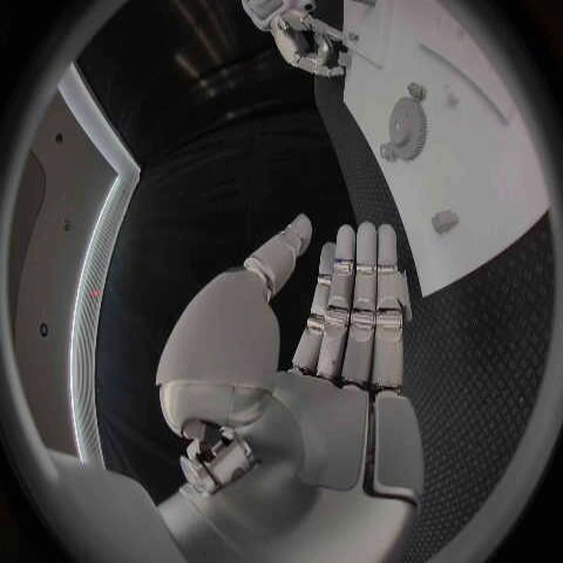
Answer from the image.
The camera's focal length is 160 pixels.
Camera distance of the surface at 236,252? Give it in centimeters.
74.7
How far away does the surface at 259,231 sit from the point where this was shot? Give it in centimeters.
70.6
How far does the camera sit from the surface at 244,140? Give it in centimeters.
101.9
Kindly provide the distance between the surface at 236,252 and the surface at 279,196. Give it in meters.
0.306
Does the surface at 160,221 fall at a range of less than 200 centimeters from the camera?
yes
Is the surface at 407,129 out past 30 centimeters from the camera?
no
